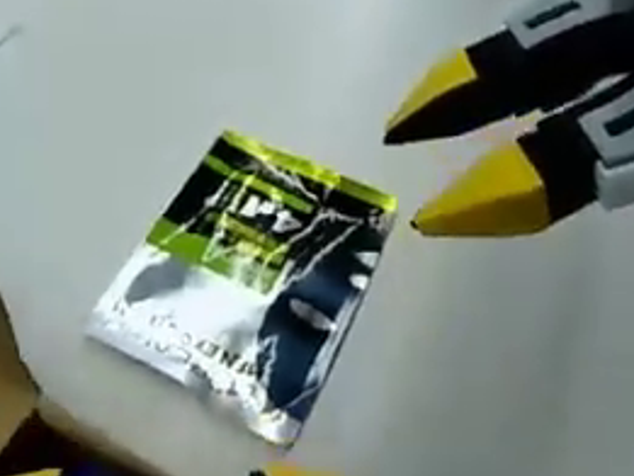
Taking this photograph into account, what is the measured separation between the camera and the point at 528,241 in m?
0.328

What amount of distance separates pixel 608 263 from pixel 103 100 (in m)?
0.381

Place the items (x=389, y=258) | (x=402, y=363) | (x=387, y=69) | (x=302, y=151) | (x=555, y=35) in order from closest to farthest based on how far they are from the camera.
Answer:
(x=555, y=35) < (x=402, y=363) < (x=389, y=258) < (x=302, y=151) < (x=387, y=69)

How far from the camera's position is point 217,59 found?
0.371m

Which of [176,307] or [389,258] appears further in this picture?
[389,258]

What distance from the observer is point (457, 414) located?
0.832 ft

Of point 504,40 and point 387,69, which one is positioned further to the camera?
point 387,69

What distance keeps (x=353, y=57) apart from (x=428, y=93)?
0.741 ft

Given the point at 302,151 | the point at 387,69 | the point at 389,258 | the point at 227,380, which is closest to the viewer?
the point at 227,380

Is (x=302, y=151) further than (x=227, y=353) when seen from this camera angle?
Yes

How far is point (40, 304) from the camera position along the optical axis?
0.784ft

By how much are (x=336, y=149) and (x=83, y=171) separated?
0.163m

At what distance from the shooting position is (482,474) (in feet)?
0.780

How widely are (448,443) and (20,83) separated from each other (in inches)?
14.65

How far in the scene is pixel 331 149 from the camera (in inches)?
13.25

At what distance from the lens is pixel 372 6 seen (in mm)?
457

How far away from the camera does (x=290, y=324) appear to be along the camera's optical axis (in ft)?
0.853

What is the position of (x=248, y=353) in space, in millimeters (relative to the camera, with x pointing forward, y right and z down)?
(247, -32, 56)

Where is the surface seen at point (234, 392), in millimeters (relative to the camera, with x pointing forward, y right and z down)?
(236, -37, 73)

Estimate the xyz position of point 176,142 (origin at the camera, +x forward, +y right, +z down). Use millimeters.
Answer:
(317, -88, -62)

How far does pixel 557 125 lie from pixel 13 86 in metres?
0.356

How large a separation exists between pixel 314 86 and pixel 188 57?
9.8 cm

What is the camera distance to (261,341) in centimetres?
25.2
